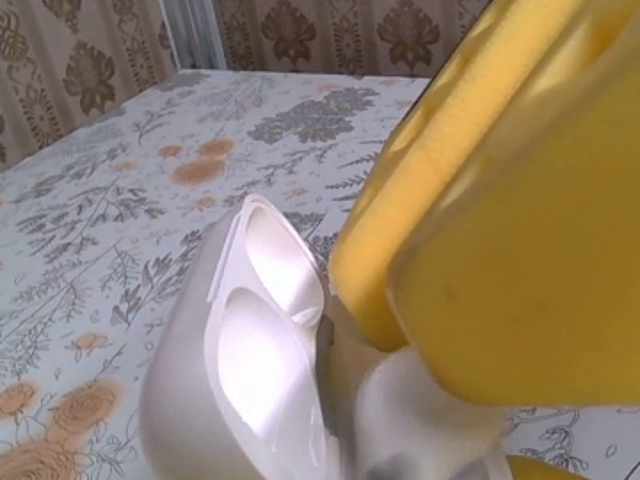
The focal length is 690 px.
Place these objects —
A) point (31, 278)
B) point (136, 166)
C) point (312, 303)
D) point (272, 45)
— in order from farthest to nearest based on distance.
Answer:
point (272, 45) > point (136, 166) > point (31, 278) > point (312, 303)

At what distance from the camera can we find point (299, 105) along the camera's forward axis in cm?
63.1

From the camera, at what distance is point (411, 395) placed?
7.0 cm

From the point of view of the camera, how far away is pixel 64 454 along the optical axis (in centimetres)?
31.2

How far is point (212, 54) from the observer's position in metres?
0.812

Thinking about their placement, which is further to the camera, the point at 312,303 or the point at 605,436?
the point at 605,436

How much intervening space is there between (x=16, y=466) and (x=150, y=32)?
22.32 inches

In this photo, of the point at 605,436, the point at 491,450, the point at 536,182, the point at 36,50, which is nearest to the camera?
the point at 536,182

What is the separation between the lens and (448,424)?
68 millimetres

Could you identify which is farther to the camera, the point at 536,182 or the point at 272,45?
the point at 272,45

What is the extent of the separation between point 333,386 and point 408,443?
0.055ft

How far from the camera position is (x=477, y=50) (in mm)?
95

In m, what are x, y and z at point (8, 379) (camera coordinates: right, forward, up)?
(-0.154, 0.363, -0.069)

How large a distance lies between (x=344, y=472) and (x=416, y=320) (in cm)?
2.1

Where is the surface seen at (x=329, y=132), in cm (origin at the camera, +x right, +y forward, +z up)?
(0.9, 56.9, 8.8)

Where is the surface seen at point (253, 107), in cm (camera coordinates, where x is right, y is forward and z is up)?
(-5.9, 64.3, 12.1)

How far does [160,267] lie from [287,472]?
14.93 inches

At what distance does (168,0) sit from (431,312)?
0.789 metres

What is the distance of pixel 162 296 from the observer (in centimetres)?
40.4

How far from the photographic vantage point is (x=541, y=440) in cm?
27.2

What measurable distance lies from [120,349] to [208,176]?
19.4 cm

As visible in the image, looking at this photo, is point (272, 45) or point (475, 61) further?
point (272, 45)

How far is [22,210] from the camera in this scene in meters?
0.527
